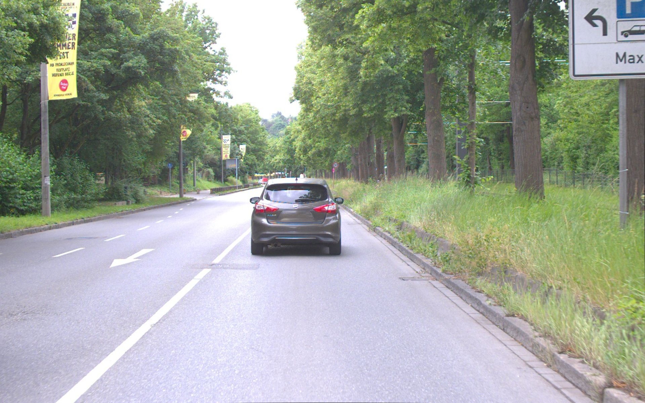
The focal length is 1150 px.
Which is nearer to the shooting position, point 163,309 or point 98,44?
point 163,309

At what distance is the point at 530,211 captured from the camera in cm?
1912

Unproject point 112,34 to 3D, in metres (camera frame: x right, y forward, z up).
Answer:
(-8.71, 48.11, 6.76)

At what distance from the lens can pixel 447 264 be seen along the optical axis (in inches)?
716

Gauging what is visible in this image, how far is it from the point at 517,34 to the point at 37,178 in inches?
910

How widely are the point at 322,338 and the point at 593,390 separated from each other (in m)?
3.43

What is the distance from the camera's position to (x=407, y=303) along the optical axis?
1396 cm

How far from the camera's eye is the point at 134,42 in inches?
1838

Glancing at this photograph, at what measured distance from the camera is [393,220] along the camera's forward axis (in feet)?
107

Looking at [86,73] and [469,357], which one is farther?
[86,73]

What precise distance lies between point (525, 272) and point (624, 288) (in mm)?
4278

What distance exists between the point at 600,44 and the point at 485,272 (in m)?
3.45

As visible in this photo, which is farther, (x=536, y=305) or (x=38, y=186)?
(x=38, y=186)

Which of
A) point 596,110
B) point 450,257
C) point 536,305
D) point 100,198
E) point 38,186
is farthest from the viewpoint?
point 596,110

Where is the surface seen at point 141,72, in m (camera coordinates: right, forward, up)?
(-7.12, 45.88, 4.97)

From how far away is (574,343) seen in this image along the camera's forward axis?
29.9ft

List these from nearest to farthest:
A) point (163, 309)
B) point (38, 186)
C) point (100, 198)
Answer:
point (163, 309)
point (38, 186)
point (100, 198)

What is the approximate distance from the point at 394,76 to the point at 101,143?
17.2m

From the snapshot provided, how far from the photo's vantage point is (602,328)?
28.7 feet

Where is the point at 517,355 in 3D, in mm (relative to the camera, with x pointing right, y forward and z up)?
(1696, 9909, -1349)

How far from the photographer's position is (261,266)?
766 inches

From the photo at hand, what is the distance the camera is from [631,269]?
916 cm

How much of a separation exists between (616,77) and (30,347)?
684 centimetres
